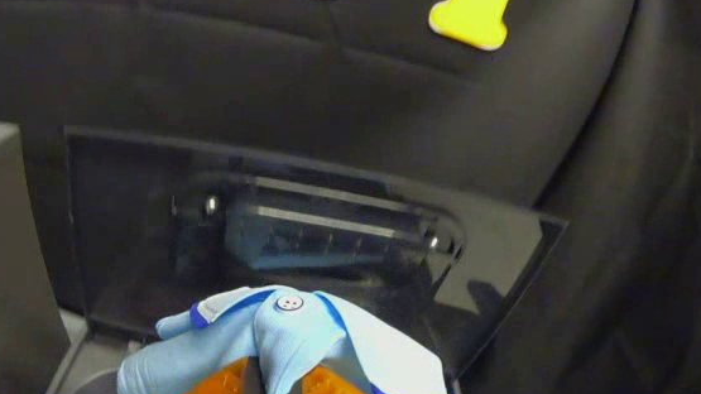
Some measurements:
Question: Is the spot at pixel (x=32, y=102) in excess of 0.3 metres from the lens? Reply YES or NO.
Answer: YES

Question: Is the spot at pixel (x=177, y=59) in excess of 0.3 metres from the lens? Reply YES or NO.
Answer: YES

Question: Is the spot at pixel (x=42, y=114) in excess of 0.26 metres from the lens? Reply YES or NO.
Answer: YES

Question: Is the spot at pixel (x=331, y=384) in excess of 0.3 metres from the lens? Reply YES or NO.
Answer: NO

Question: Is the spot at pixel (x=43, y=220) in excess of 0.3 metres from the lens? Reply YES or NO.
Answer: YES

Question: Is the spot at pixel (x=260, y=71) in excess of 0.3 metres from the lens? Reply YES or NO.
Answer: YES

